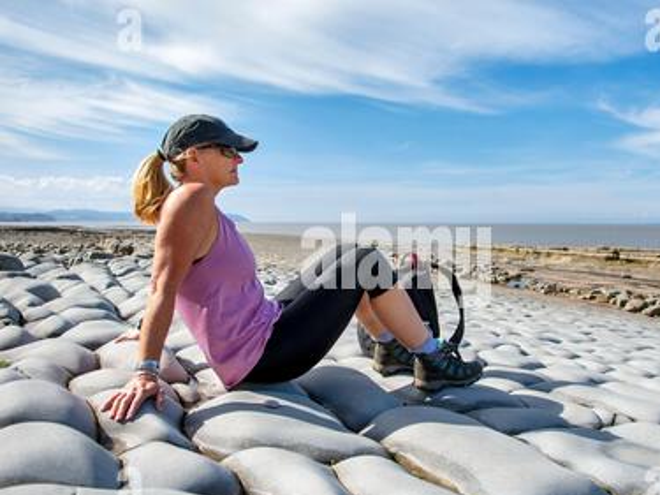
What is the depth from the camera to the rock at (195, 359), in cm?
375.6
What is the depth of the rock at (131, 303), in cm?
532.8
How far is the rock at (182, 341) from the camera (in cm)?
420.5
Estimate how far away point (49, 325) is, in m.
4.21
